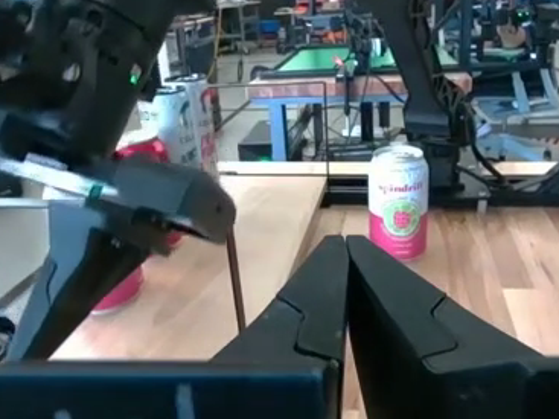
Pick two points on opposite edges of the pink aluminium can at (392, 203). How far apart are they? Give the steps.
Real span ≈ 6.3 cm
Edge pixels: (369, 203), (427, 203)
Apparent span = 427 - 369 = 58 px
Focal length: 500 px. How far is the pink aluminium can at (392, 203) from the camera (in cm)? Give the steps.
Depth = focal length × real span / apparent span = 500 × 6.3 / 58 = 54.3 cm
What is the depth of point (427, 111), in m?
0.630
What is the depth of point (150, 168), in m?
0.175
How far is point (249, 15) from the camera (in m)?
4.383
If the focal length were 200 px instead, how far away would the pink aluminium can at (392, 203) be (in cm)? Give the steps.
Depth = focal length × real span / apparent span = 200 × 6.3 / 58 = 21.7 cm
